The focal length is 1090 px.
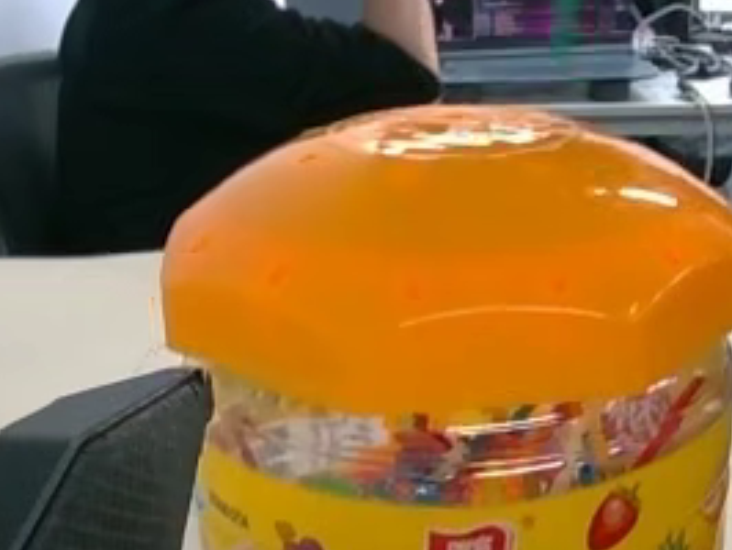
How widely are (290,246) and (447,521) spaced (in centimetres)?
6.0

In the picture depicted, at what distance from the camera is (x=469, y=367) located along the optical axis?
0.192m

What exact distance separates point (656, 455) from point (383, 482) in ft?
0.173

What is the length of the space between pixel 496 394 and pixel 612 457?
28 mm

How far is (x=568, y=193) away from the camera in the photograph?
208mm

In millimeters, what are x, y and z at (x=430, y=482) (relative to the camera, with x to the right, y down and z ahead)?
(12, 38, 198)

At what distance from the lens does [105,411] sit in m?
0.086

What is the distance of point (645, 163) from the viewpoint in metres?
0.225

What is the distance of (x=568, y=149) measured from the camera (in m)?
0.225

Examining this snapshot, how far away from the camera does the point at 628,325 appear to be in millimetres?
192

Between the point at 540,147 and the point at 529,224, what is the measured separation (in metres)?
0.030

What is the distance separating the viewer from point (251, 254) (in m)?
0.218

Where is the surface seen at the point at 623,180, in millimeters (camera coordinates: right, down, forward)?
(52, -19, 215)

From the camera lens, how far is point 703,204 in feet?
0.711

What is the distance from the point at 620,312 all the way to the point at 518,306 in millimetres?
19

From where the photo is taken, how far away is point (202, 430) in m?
0.105

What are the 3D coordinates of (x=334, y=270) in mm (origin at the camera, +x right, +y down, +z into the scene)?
(-5, -1, 204)

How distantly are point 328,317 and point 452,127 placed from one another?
6.2cm
